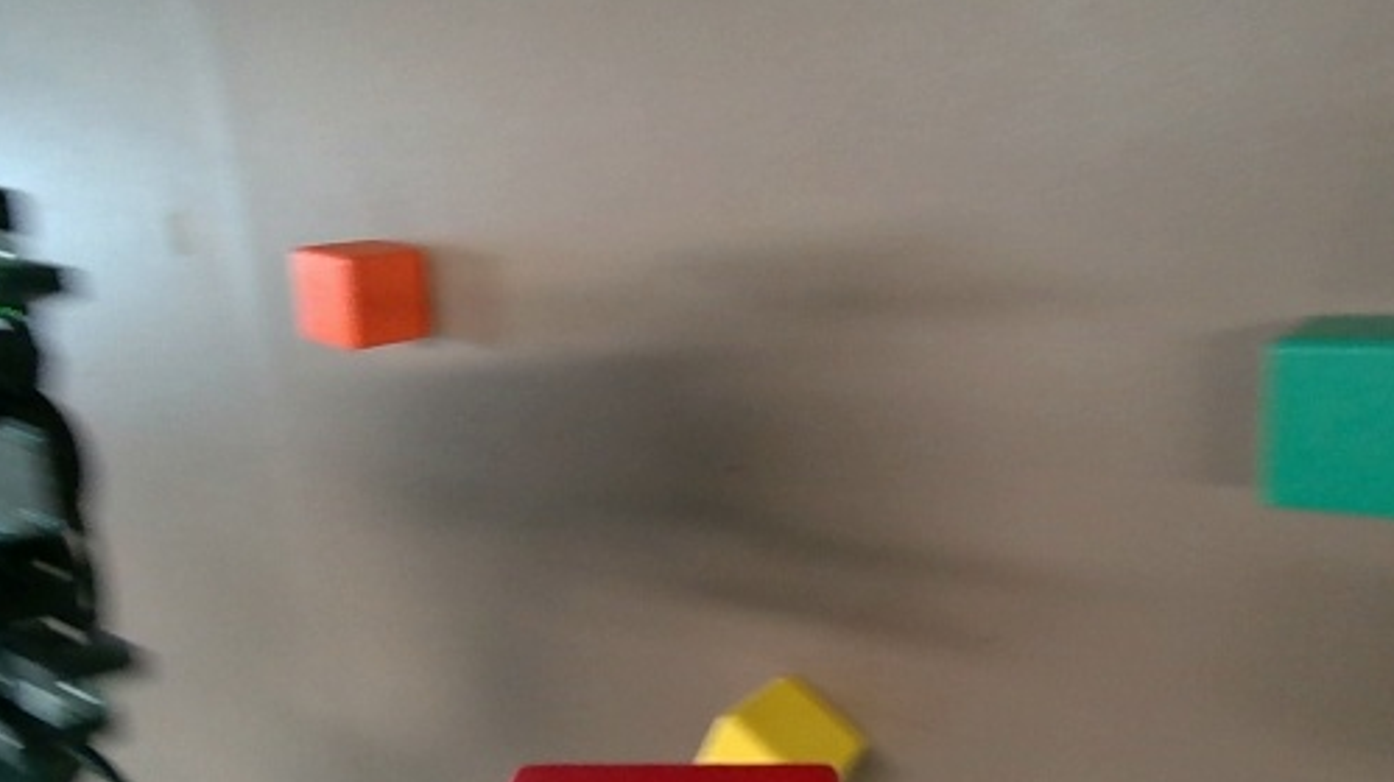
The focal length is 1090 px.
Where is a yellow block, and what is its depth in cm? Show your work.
Pixel: (783, 724)
Endpoints: (720, 719), (862, 733)
Apparent span = √((862 − 720)² + (733 − 719)²) = 143 px
Actual span ≈ 6.7 cm
Depth = focal length × actual span / apparent span = 1090 × 6.7 / 143 = 51.1 cm
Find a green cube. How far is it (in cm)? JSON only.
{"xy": [1373, 397], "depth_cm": 28.7}
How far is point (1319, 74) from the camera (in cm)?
31.7
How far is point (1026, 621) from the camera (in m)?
0.430
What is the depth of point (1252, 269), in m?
0.344
